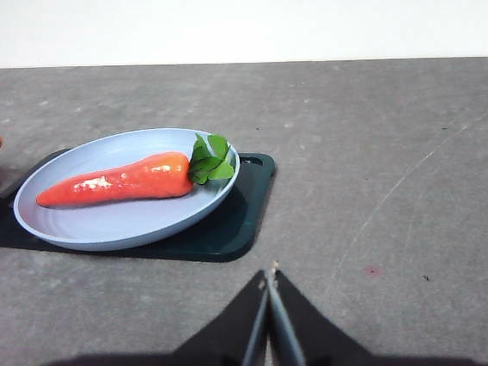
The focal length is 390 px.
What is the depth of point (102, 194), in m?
0.343
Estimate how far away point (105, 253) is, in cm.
32.0
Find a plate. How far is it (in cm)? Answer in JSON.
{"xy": [129, 223], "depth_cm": 33.6}
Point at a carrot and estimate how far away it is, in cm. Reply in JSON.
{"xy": [161, 175], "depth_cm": 34.0}
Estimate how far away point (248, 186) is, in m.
0.375
